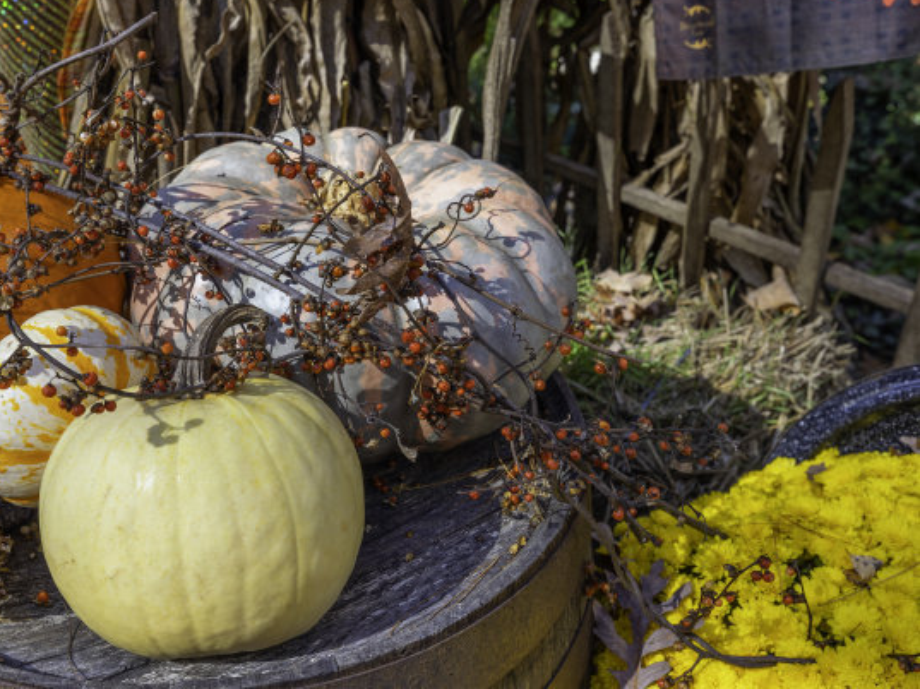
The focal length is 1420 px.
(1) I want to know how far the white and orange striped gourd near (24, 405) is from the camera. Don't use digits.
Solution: Ninety-one centimetres.
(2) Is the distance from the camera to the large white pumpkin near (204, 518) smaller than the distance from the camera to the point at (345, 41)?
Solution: Yes.
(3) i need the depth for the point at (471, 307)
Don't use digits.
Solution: Ninety-nine centimetres.
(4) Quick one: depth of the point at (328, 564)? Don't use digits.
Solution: Eighty-five centimetres.
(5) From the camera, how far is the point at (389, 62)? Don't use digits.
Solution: One hundred thirty centimetres.
